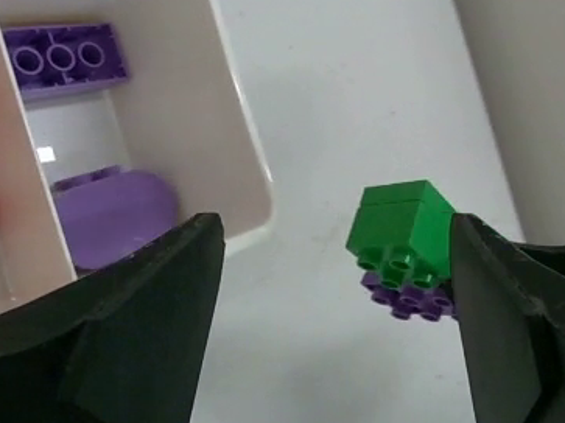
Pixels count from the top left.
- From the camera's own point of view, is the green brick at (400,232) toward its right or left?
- right
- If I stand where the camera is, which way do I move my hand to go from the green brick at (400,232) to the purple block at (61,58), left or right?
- left
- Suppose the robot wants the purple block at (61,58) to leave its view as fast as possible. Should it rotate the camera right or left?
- right
